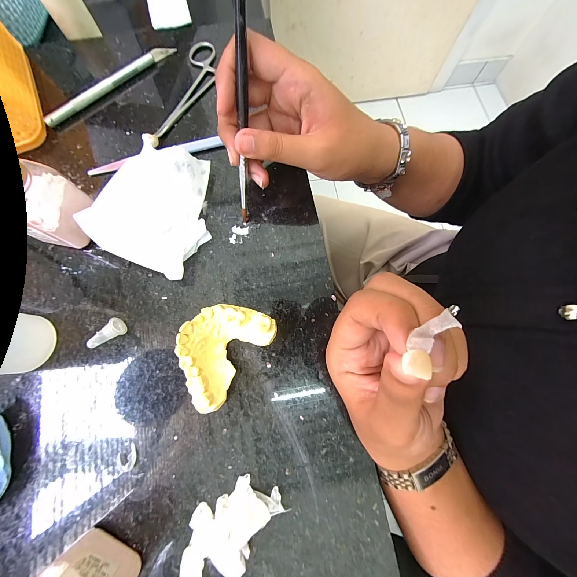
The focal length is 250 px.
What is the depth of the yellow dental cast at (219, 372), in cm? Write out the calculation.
Opposite edges: (270, 316), (196, 410)
Actual span across the view ≈ 8.1 cm
Span in the image = √((270 - 196)² + (410 - 316)²) = 120 px
Distance from the camera = focal length × actual span / span in the image = 250 × 8.1 / 120 = 16.9 cm
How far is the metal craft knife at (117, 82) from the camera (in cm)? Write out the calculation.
Opposite edges: (46, 125), (169, 48)
Actual span across the view ≈ 13.7 cm
Span in the image = √((169 - 46)² + (125 - 48)²) = 145 px
Distance from the camera = focal length × actual span / span in the image = 250 × 13.7 / 145 = 23.6 cm
